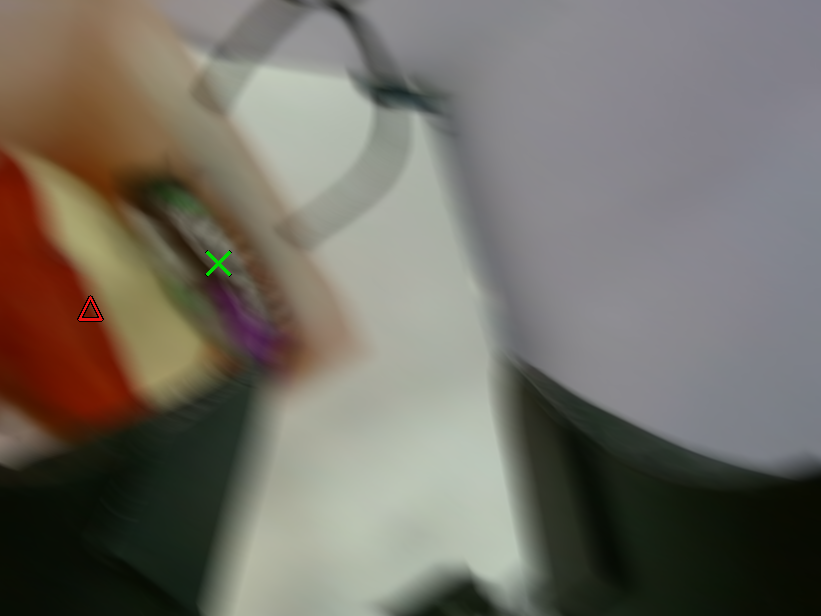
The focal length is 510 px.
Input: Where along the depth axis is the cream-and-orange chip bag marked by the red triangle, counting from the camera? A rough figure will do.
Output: 0.22 m
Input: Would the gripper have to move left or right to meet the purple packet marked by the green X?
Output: Left
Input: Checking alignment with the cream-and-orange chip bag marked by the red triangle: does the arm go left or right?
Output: Left
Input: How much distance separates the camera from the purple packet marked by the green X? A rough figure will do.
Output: 0.25 m
